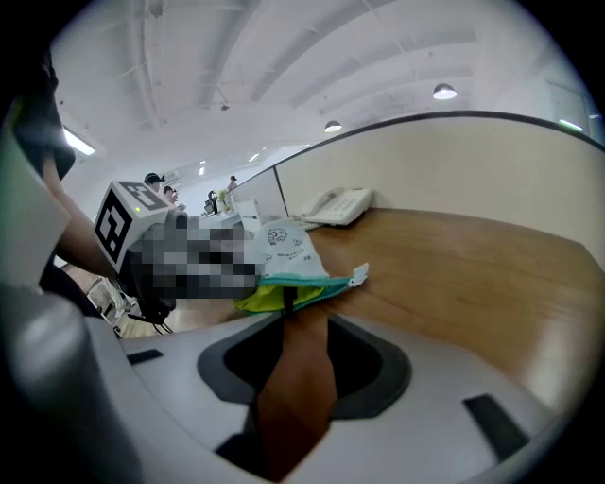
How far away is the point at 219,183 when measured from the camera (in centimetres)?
391.1

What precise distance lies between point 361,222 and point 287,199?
1.775 feet

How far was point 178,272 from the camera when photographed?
0.108 meters

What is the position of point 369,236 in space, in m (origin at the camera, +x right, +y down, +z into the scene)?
(0.142, -0.013, 0.301)

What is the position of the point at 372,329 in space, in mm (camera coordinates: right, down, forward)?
(41, 52, 74)

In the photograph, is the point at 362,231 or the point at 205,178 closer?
the point at 362,231

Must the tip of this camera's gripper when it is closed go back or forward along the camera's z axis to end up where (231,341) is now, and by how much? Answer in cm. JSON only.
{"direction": "back", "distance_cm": 5.3}

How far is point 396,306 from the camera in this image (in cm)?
14.1

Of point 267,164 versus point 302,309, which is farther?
point 267,164

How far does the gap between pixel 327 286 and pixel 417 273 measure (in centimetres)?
13.4

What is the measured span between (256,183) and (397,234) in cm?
102.0

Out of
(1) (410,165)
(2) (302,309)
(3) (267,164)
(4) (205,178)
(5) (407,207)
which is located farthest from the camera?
(3) (267,164)

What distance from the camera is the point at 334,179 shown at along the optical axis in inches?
20.73

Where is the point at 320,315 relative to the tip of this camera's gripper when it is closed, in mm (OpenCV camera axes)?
(26, 35, 55)

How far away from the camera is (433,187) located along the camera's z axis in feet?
0.972

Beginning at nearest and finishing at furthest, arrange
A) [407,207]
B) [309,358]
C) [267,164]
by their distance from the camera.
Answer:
1. [309,358]
2. [407,207]
3. [267,164]

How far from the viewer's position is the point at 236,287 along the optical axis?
134 mm

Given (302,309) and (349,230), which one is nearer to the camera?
(302,309)

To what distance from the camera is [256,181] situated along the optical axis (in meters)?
0.982

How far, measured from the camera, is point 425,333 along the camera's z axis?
0.333ft

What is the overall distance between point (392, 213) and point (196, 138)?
14.122 ft

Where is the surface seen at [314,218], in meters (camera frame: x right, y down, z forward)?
(0.026, -0.069, 0.406)

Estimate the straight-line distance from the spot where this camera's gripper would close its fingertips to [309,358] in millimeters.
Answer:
62

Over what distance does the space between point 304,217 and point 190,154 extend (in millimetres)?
4054

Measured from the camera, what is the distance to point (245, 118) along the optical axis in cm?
287.6

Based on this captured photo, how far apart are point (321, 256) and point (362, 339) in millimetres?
219

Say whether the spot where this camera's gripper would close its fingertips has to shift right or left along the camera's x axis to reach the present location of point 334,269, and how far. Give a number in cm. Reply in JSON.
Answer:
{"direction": "right", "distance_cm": 5.5}
